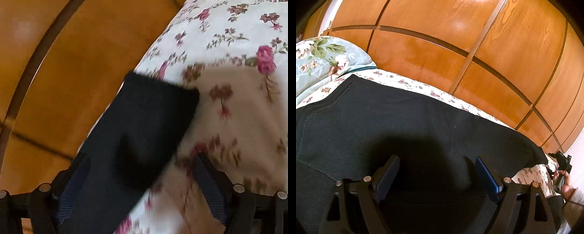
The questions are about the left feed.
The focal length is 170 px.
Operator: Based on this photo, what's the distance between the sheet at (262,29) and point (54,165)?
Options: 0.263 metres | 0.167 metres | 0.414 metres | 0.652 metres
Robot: 0.414 metres
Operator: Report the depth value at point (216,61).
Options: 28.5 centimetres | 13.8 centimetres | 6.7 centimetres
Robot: 13.8 centimetres
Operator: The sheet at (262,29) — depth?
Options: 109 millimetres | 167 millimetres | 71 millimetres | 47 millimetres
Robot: 109 millimetres
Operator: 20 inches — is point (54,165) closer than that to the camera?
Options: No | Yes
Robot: Yes
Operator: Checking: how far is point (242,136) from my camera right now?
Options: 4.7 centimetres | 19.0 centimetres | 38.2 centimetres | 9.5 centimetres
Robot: 9.5 centimetres
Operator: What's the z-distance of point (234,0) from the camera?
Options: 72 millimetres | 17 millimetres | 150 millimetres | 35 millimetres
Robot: 150 millimetres
